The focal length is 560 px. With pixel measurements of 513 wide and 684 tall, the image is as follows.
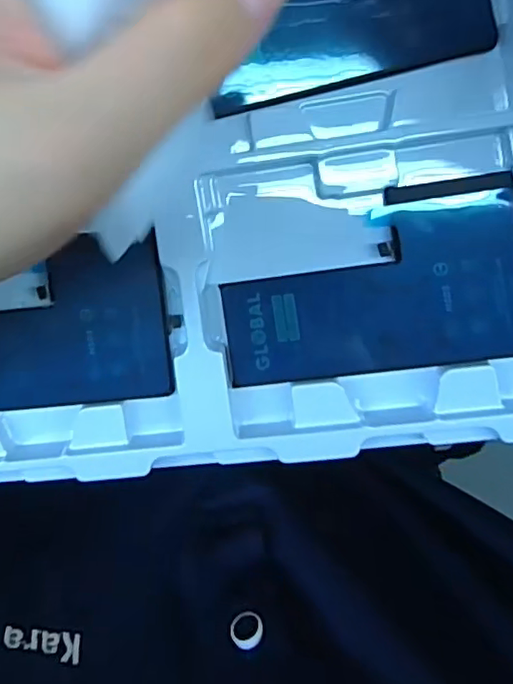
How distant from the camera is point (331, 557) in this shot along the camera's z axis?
0.250 metres

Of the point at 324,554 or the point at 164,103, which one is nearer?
the point at 164,103

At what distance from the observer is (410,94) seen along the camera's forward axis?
0.671 feet

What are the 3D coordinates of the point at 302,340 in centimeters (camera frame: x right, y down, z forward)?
(1.5, -0.3, 21.8)

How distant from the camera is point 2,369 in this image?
0.708ft

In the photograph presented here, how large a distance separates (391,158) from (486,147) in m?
0.034

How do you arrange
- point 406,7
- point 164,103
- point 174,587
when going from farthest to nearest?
point 174,587, point 406,7, point 164,103

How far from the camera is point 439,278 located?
0.215m

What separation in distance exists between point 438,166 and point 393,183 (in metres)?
0.017

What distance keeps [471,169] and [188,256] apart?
0.354 feet

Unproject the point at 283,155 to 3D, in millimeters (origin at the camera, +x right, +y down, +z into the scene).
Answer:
(10, -70, 205)

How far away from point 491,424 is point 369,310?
0.054 meters

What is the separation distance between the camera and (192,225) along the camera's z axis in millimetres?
201

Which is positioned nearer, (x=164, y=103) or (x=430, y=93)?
(x=164, y=103)

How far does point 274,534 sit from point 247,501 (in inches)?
0.76

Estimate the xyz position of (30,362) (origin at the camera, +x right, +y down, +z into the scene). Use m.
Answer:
(-0.089, 0.008, 0.216)

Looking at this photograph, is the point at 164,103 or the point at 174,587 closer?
the point at 164,103

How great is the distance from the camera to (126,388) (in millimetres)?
219

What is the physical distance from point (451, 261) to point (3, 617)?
20.4cm

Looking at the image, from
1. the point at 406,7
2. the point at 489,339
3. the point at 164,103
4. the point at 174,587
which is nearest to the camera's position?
the point at 164,103

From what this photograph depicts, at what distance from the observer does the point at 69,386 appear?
0.714 feet

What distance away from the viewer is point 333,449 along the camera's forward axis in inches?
8.71

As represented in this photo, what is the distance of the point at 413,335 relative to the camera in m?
0.218
